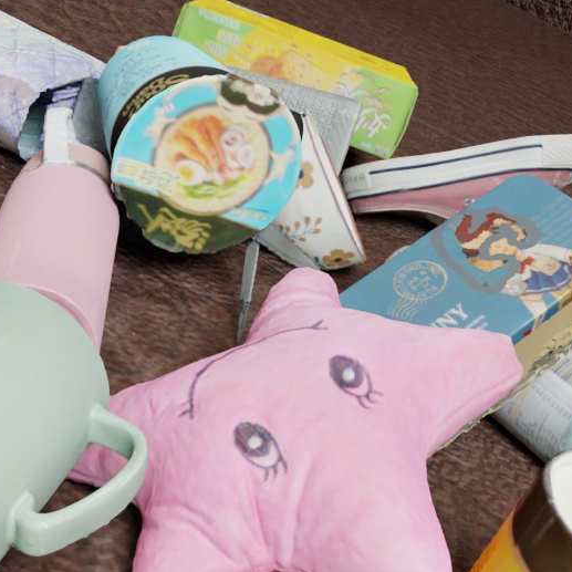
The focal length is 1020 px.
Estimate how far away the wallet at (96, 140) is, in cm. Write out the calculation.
Edge pixels: (82, 79), (173, 264)
Actual span ≈ 13.7 cm
Apparent span = √((173 - 82)² + (264 - 79)²) = 206 px
Depth = focal length × actual span / apparent span = 1020 × 13.7 / 206 = 67.8 cm
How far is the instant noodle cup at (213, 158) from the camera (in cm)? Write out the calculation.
Edge pixels: (177, 37), (177, 252)
Actual span ≈ 12.9 cm
Apparent span = 252 - 37 = 215 px
Depth = focal length × actual span / apparent span = 1020 × 12.9 / 215 = 61.2 cm
